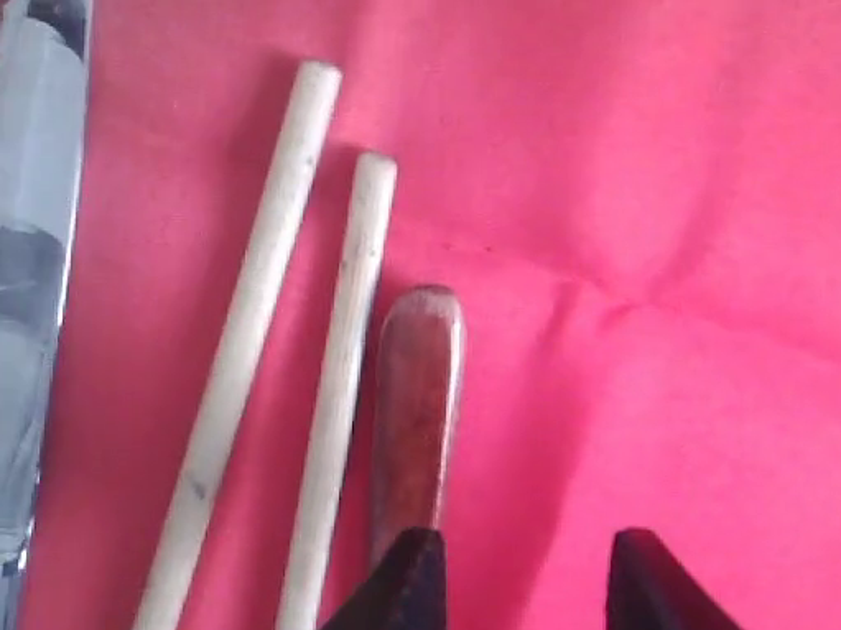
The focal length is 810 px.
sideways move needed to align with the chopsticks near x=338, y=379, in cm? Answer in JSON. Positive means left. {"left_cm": 3.4}
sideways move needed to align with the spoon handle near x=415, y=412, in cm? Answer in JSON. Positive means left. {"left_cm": 2.0}
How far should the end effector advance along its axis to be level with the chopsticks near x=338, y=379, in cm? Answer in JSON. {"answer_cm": 3.4}
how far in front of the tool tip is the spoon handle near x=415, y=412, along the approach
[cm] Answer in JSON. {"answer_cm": 3.1}
